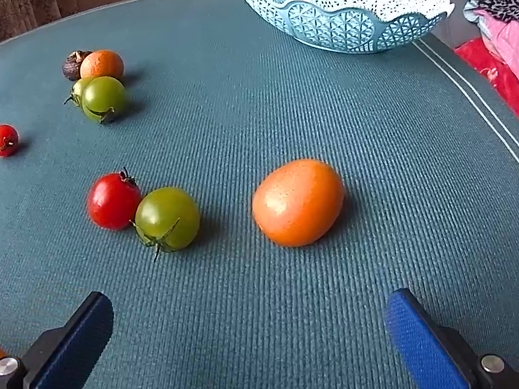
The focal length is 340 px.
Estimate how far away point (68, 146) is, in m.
0.22
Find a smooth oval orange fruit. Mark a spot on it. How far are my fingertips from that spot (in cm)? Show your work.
Where the fingertips would meet: at (251, 289), depth ≈ 12.9 cm
Smooth oval orange fruit: at (297, 200), depth ≈ 13.7 cm
Ahead = object depth − fingertip depth = 13.7 − 12.9 = 0.8 cm
Right of the fingertips ≈ 1.9 cm
Down from the fingertips ≈ -3.5 cm
Distance = √(ahead² + right² + down²) = √(0.8² + 1.9² + (-3.5)²) = 4.1 cm
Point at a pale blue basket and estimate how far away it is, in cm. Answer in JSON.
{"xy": [342, 12], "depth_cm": 20.7}
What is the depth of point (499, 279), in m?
0.12
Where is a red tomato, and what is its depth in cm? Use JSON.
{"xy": [114, 200], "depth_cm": 15.7}
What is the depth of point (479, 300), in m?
0.12
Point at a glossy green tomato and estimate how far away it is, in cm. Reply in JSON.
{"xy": [166, 219], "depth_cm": 14.4}
